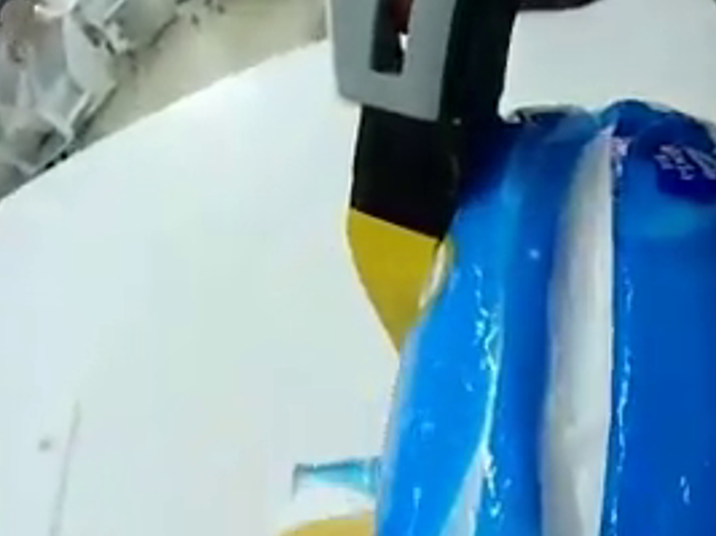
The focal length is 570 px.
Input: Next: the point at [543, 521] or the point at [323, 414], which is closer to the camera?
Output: The point at [543, 521].
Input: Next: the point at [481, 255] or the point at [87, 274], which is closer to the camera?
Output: The point at [481, 255].
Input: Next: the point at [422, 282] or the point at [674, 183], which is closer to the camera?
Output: The point at [674, 183].
